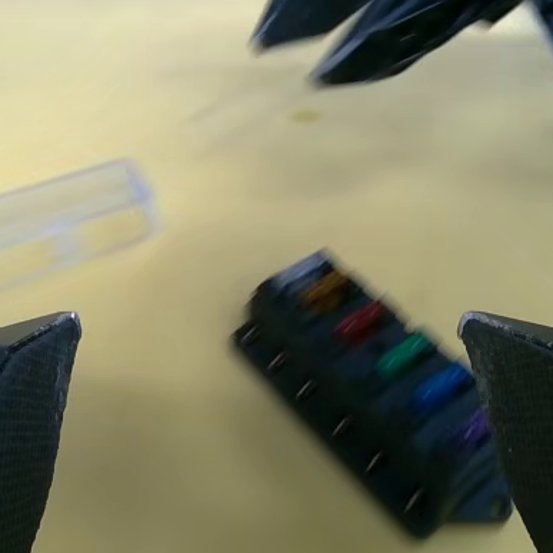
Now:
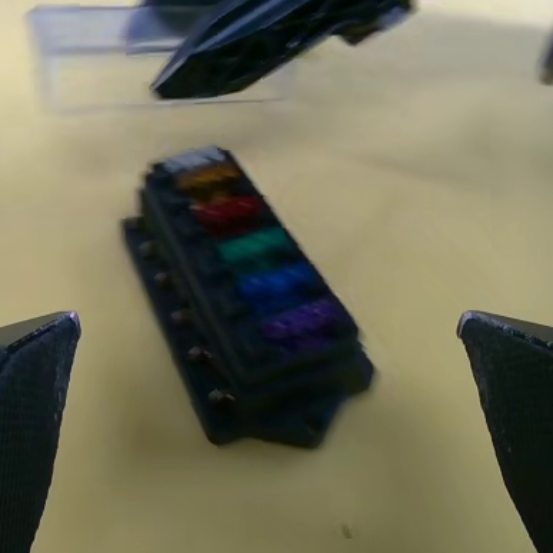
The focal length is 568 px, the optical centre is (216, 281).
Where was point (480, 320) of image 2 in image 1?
on the gripper
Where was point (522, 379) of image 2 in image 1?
on the gripper
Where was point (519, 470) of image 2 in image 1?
on the gripper
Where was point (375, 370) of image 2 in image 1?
hidden
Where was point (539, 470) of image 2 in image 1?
on the gripper
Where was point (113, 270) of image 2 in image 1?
[231, 380]
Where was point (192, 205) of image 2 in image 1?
[316, 309]
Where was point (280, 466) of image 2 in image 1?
[484, 547]
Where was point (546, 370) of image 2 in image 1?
on the gripper
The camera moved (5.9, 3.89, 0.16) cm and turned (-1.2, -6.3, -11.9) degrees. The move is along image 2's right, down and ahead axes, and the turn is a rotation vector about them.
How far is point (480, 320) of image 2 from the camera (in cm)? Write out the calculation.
In image 1: it moves with the camera, so can't triangulate
Depth ≈ 9.8 cm
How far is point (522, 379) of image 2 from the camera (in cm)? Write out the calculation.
In image 1: it moves with the camera, so can't triangulate
Depth ≈ 8.3 cm
